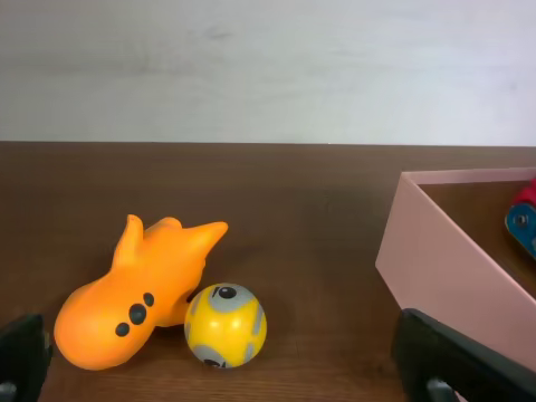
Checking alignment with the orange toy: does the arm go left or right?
left

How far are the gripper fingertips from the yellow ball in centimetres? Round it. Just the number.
15

